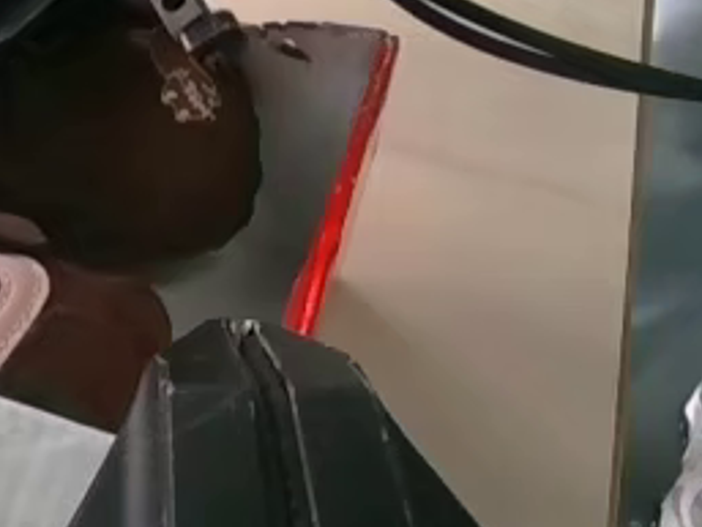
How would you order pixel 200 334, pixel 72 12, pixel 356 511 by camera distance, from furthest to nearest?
pixel 72 12 → pixel 200 334 → pixel 356 511

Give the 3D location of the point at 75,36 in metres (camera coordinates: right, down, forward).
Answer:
(-0.065, -0.054, 0.250)

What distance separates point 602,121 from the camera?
0.39 m

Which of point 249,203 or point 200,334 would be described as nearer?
point 200,334

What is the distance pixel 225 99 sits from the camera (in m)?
0.26

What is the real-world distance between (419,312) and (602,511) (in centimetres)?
7.1

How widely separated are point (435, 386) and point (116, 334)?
0.385 feet

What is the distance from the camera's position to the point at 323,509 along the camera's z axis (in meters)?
0.07

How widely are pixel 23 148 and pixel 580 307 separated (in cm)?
16.6

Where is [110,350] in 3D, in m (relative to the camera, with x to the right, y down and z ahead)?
(-0.044, 0.016, 0.192)

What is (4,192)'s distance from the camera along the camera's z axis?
0.26 metres

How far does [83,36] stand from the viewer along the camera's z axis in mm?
251

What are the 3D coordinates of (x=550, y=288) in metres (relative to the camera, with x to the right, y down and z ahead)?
(0.056, 0.007, 0.329)

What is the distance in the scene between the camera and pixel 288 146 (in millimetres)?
277

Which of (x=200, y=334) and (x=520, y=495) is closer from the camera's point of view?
(x=200, y=334)

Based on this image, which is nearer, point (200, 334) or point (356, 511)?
point (356, 511)

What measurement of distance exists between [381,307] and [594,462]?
0.07 meters

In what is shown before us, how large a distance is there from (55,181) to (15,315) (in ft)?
0.25

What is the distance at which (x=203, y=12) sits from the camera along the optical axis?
0.24 metres

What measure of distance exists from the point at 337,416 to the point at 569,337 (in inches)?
9.86

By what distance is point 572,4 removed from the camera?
0.43 meters

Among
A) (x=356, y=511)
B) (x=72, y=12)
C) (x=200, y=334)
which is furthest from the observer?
(x=72, y=12)

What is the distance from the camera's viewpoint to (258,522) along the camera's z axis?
0.06 meters
